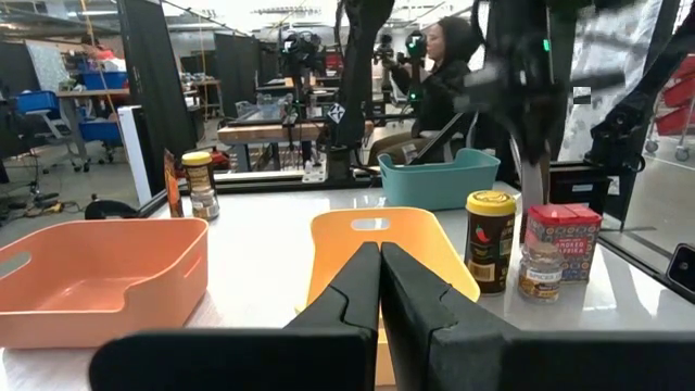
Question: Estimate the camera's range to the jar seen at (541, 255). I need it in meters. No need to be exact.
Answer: 0.36 m from the camera.

